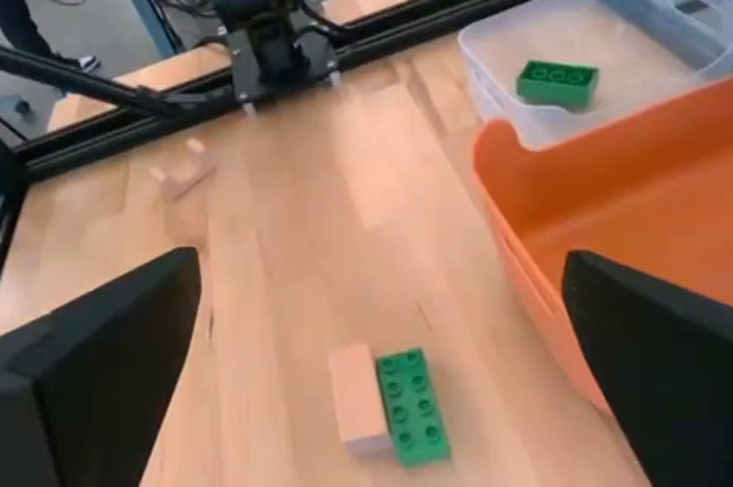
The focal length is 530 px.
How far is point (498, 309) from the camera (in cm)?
36.9
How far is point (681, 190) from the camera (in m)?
0.39
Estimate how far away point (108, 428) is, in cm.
7.6
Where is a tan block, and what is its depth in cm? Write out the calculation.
Position in the image: (354, 396)
Edge pixels: (346, 346), (368, 457)
Apparent span = √((368 - 346)² + (457 - 346)²) = 113 px
Real span ≈ 6.8 cm
Depth = focal length · real span / apparent span = 530 · 6.8 / 113 = 31.9 cm
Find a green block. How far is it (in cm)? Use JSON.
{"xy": [411, 404], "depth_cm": 32.6}
